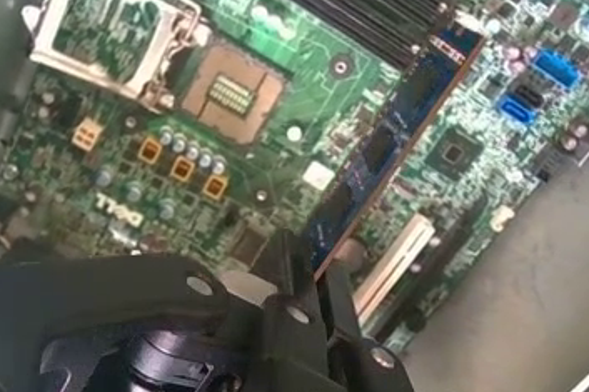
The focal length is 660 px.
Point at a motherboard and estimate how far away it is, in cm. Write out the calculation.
Pixel: (226, 37)
Opposite edges: (39, 16), (568, 164)
Size in the image = sqrt((568 - 39)^2 + (164 - 16)^2) = 549 px
Real size: about 25.5 cm
Distance from the camera = focal length * real size / size in the image = 660 * 25.5 / 549 = 30.7 cm
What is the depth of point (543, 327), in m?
0.288
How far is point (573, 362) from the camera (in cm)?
26.1
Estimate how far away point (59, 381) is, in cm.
9.2
